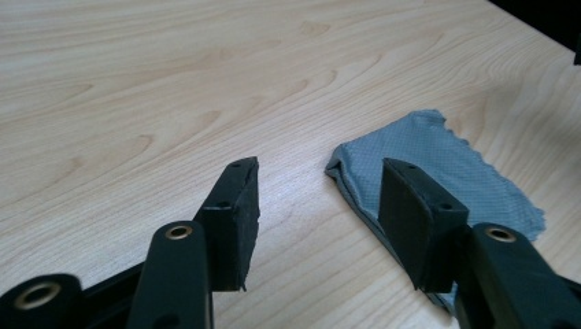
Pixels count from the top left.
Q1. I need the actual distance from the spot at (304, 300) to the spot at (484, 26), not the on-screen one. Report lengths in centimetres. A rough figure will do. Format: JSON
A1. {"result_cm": 43}

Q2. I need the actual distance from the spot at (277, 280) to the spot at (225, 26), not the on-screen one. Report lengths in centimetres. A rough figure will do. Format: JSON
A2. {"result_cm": 24}

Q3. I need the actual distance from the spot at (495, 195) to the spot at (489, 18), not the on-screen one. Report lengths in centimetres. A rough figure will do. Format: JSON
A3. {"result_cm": 33}

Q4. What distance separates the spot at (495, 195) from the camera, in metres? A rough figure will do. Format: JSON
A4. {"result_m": 0.21}

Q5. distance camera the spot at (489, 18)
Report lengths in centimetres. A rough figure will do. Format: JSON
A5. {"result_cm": 41}

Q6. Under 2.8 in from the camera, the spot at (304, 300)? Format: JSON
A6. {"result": false}

